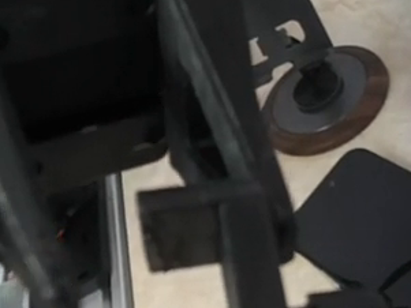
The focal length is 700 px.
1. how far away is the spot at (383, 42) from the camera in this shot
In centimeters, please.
48.1 cm
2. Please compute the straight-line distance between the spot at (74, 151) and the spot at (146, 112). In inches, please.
1.0 in
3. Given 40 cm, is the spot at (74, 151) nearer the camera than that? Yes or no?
yes
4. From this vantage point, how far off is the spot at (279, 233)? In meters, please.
0.141 m
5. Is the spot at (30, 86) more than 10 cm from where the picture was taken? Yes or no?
yes
